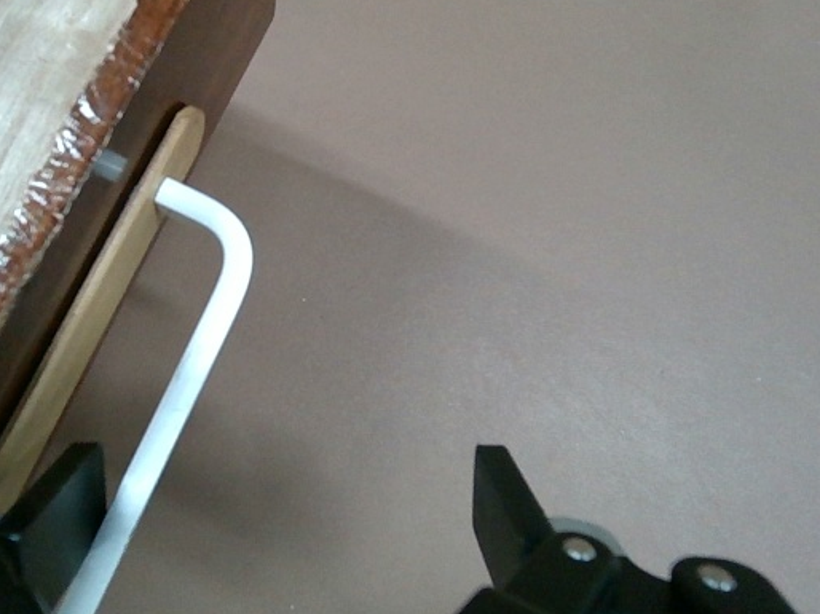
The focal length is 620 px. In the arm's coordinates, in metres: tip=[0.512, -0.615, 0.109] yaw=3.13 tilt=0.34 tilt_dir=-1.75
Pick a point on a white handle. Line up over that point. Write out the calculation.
White handle: at (78, 595)
Going straight down, the gripper lands at: (294, 446)
Error right in the picture ≈ -0.044 m
Error up in the picture ≈ -0.020 m
Picture right, in the arm's axes = (cos(yaw), sin(yaw)) = (cos(3.13), sin(3.13)) = (-1.000, 0.012)
Picture up, in the arm's axes = (-sin(yaw), cos(yaw)) = (-0.012, -1.000)
Move = error right × picture right + error up × picture up = -0.044 × (-1.000, 0.012) + (-0.020) × (-0.012, -1.000) = (0.044, 0.019) m
New position = tip + move = (0.512, -0.615) + (0.044, 0.019) = (0.556, -0.596) m
Length of the move = √(0.044² + 0.019²) = 0.048 m
Lined up before moving (within 0.02 m)? 0.048 ≥ 0.02, so no
